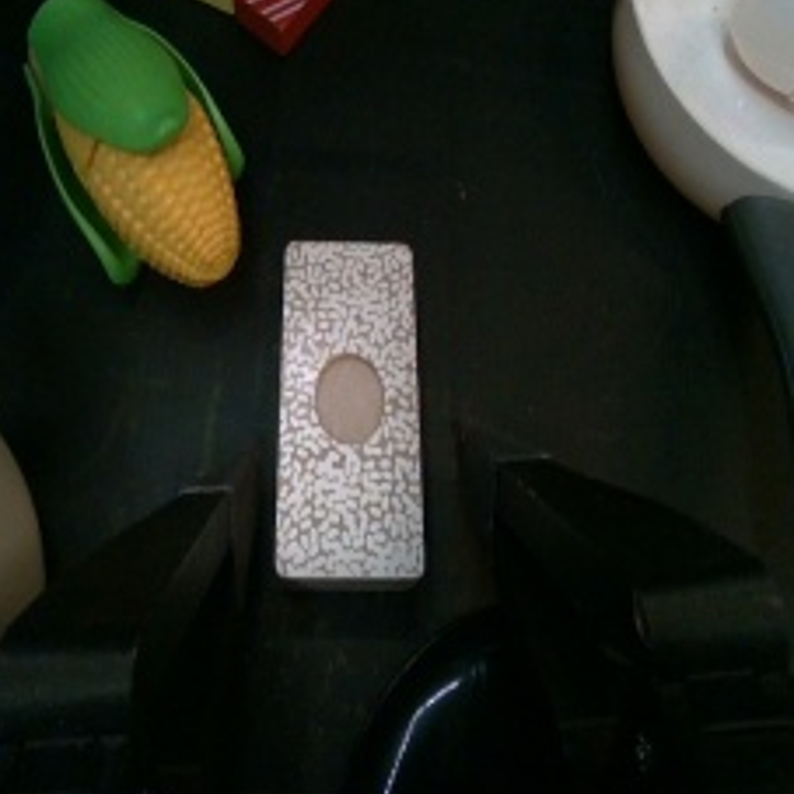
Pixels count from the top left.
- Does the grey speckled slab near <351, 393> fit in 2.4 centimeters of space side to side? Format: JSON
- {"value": false}
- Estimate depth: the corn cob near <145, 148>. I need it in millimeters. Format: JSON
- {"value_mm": 142}
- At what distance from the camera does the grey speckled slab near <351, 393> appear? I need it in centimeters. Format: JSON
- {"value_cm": 14.4}
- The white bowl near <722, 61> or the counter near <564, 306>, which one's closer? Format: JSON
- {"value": "counter"}
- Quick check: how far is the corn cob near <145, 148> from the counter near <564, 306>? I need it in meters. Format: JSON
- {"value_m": 0.132}
